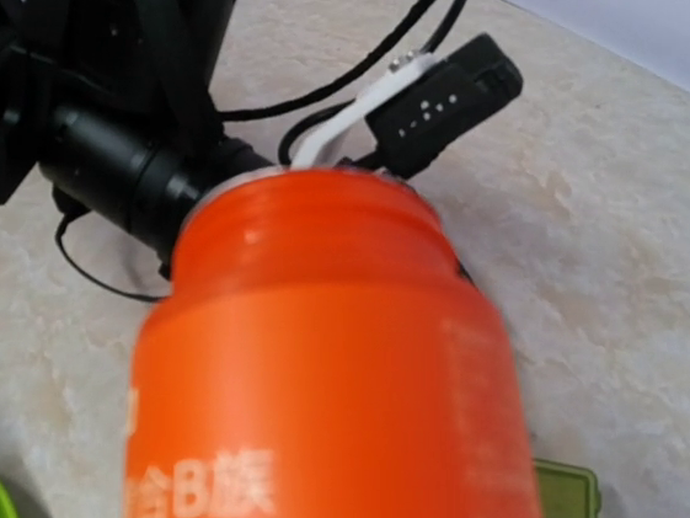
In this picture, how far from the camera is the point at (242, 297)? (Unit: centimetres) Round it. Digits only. 6
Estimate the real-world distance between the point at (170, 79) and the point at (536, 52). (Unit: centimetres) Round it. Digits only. 43
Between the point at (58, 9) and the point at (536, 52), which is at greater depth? point at (536, 52)
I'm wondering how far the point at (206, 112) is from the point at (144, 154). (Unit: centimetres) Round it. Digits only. 3
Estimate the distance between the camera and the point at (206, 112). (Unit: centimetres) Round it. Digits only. 22
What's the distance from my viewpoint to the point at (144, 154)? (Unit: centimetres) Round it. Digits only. 23
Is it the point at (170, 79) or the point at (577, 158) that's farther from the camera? point at (577, 158)
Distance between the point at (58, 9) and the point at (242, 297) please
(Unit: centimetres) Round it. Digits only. 18
